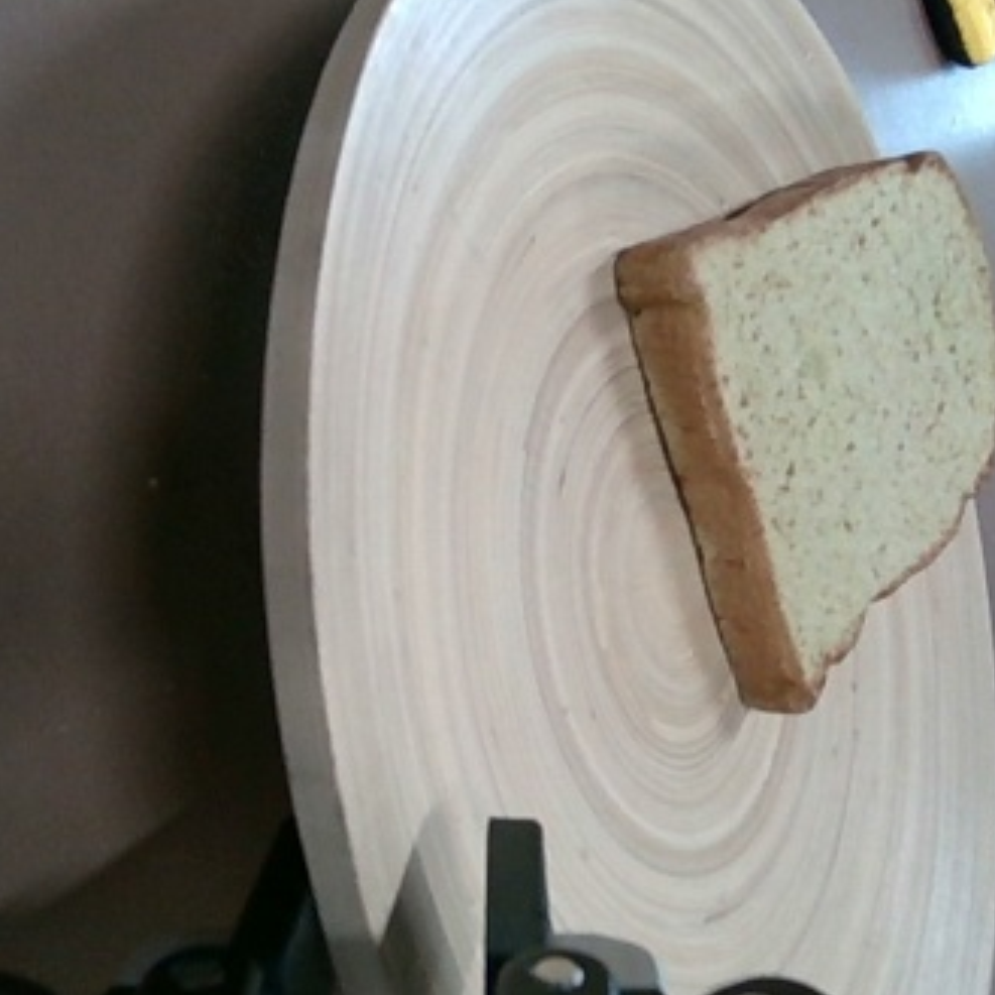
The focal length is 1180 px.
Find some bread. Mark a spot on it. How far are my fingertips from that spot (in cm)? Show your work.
Where the fingertips would meet: at (410, 931), depth ≈ 16.4 cm
Bread: at (836, 397), depth ≈ 29.3 cm
Forward = object depth - fingertip depth = 29.3 - 16.4 = 12.9 cm
Right of the fingertips ≈ 9.8 cm
Down from the fingertips ≈ -8.5 cm
Straight-line distance = √(forward² + right² + down²) = √(12.9² + 9.8² + (-8.5)²) = 18.3 cm
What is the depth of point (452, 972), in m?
0.160
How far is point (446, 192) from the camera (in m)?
0.191
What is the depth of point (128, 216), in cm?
18.0
